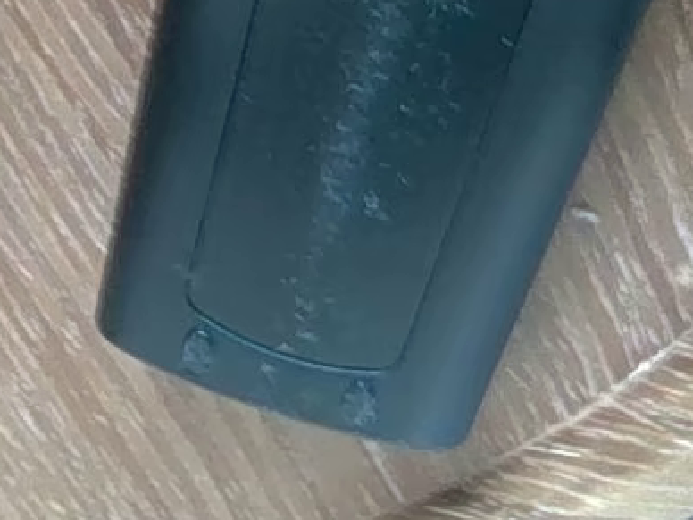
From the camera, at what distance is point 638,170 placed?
143mm

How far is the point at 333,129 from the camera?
0.395 ft

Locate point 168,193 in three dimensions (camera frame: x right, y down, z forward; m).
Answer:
(-0.020, -0.007, 0.129)

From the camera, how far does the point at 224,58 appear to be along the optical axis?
0.118 m

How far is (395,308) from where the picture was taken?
0.436ft

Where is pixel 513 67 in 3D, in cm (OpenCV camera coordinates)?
(1.7, -1.9, 11.6)

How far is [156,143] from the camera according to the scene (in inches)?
4.99

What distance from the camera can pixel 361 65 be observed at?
0.116m

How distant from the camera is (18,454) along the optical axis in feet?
0.639

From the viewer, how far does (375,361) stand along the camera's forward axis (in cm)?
13.7

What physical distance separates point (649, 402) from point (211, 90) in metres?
0.076

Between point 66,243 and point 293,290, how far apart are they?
4.8 cm

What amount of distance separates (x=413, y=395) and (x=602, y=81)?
4.4 cm

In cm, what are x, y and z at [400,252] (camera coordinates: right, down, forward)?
(0.6, -0.1, 12.9)

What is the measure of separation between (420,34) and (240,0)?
0.018m

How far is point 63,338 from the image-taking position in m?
0.178
